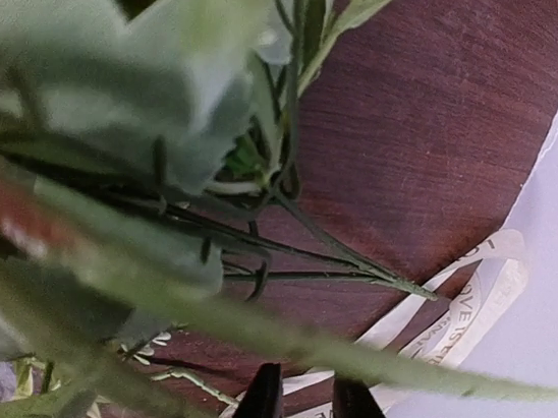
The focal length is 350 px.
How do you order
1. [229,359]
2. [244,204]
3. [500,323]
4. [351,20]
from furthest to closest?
[500,323]
[229,359]
[244,204]
[351,20]

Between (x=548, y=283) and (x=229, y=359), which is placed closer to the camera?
(x=229, y=359)

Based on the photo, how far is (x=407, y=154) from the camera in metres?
0.132

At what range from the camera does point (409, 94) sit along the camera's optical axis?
0.117 metres

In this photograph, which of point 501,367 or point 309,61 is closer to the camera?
point 309,61

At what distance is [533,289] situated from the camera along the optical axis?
213 mm

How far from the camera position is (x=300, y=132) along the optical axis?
4.46 inches

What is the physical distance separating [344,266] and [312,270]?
17 millimetres

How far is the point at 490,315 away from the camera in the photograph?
207mm

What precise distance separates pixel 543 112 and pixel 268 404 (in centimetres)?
19.3

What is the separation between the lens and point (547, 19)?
0.113 metres

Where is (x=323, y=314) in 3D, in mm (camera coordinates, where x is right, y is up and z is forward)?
(23, -55, 174)

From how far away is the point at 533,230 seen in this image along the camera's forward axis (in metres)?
0.218

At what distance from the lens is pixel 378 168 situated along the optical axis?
0.431 ft

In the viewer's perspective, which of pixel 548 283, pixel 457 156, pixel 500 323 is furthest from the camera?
pixel 500 323

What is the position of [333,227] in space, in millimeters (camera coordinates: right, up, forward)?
(22, -8, 142)

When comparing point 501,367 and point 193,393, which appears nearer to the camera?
point 193,393

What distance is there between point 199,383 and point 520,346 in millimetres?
241

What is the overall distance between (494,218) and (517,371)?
14.7 cm

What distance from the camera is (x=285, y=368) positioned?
0.193 metres

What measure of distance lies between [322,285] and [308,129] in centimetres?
7.9

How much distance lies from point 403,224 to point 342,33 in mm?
94

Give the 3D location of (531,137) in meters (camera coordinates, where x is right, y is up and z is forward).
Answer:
(0.140, 0.039, 0.154)
